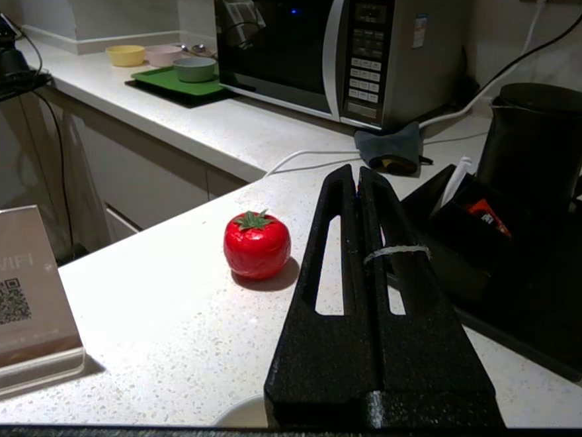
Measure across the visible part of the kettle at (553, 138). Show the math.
Actual span: about 16.1 cm
Edges: (537, 213), (564, 88)
Apparent span = sqrt((564 - 537)^2 + (213 - 88)^2) = 128 px
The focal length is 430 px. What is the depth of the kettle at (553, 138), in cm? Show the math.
Depth = focal length * actual span / apparent span = 430 * 16.1 / 128 = 54.1 cm
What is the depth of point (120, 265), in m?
0.515
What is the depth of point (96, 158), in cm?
130.5
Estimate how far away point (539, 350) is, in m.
0.404
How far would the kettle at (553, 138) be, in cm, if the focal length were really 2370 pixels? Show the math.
Depth = focal length * actual span / apparent span = 2370 * 16.1 / 128 = 298.1 cm
